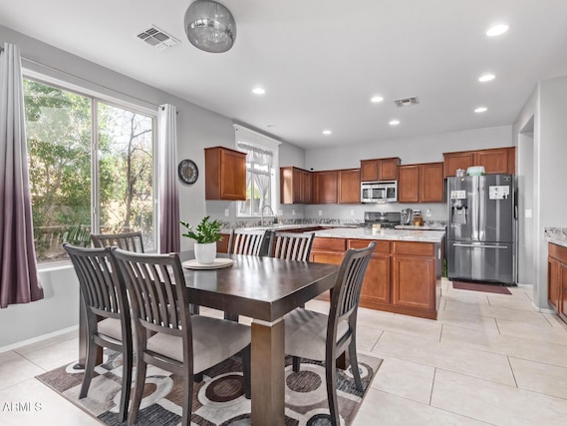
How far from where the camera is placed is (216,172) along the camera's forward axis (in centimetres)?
445

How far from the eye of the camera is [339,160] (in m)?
7.23

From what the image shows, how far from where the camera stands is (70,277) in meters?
3.05

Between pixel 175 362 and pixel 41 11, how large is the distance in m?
2.79

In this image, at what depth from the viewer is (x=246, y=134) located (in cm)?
549

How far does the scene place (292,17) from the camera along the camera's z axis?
2.39m

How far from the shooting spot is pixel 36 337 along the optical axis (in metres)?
2.80

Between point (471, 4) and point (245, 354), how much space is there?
2916 mm

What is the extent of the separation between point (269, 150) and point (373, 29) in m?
3.93

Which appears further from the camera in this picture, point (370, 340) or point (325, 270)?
point (370, 340)

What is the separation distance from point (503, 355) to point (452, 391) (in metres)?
0.83

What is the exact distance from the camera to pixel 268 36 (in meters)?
2.64

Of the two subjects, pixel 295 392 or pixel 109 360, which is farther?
pixel 109 360

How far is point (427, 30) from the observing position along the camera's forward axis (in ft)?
8.30

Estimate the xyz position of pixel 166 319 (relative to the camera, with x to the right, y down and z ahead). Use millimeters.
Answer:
(-585, 536, 1547)

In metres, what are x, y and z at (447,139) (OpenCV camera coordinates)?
(3.28, -1.47, 5.99)

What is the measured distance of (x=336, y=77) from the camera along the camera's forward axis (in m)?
3.45

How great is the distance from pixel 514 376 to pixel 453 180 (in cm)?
368

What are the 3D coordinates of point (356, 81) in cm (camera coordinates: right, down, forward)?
(86, -155, 356)

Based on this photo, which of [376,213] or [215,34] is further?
[376,213]

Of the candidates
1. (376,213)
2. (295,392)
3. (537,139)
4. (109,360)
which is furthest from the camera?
(376,213)

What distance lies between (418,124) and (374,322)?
3798 millimetres

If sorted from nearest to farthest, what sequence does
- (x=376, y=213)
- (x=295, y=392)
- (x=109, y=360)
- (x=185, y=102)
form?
(x=295, y=392) → (x=109, y=360) → (x=185, y=102) → (x=376, y=213)
